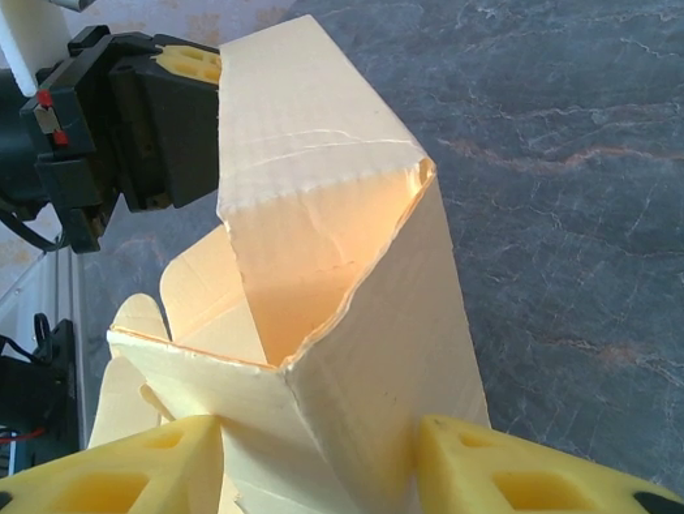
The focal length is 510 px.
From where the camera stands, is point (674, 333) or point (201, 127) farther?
point (674, 333)

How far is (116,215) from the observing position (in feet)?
2.10

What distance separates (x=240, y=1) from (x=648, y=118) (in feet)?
1.79

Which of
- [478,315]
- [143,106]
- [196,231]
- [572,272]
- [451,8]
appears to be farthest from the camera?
[196,231]

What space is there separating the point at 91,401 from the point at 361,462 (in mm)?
476

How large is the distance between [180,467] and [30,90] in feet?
0.56

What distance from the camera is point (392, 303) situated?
84mm

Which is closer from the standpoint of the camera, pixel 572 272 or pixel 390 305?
pixel 390 305

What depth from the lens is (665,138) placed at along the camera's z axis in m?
0.26

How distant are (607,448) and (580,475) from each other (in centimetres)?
17.5

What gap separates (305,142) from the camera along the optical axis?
10.7 cm

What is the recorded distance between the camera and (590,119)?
0.962 ft

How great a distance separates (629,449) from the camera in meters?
0.21

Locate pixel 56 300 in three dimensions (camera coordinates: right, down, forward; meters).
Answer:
(-0.363, 0.056, 0.629)

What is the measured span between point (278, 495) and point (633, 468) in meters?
0.17

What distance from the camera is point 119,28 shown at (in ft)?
1.99

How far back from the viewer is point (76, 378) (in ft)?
1.68

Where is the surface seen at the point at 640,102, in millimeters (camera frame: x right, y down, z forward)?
(161, -84, 280)

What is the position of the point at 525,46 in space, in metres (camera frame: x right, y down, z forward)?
(0.125, -0.144, 0.349)

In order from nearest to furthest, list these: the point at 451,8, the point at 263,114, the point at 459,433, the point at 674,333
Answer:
the point at 459,433, the point at 263,114, the point at 674,333, the point at 451,8

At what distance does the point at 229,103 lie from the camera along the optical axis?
5.35 inches

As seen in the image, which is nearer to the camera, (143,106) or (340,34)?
(143,106)

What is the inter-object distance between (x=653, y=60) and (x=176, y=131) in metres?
0.26
